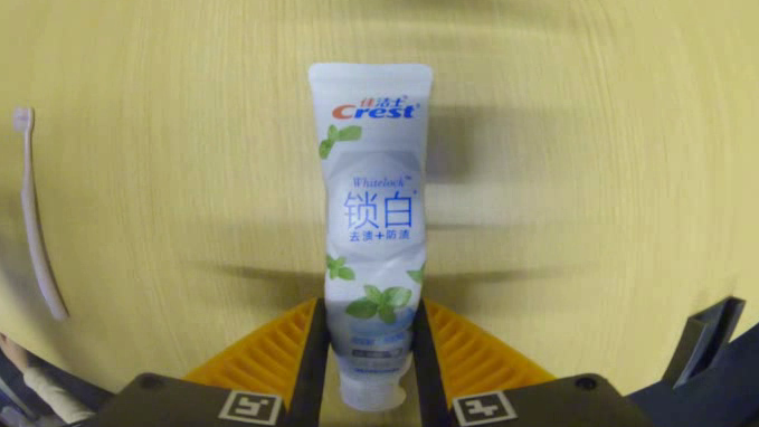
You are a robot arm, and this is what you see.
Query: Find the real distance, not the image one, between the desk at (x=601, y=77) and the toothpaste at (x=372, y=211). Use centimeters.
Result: 12.3
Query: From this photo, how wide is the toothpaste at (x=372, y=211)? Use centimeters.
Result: 3.2
